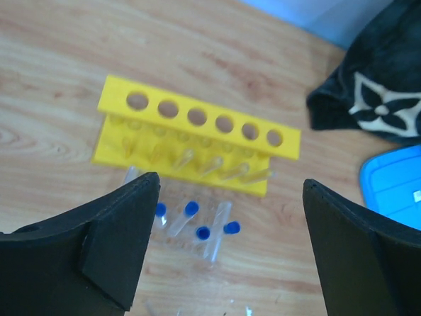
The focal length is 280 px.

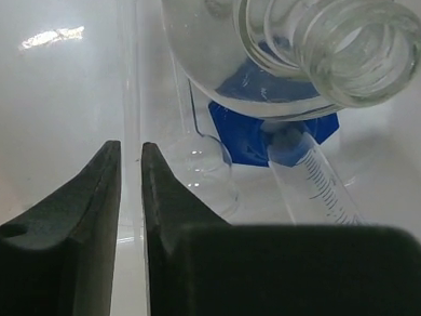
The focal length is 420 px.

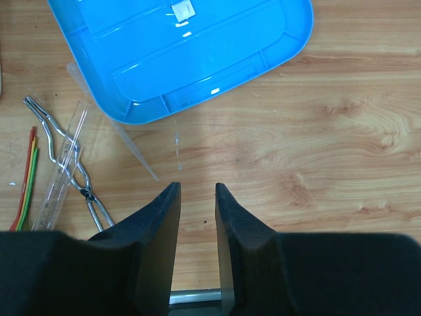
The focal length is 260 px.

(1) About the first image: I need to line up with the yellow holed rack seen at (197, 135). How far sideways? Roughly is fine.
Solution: 4 centimetres left
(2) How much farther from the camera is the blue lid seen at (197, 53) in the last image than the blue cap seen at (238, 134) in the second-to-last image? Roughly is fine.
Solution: 8 centimetres
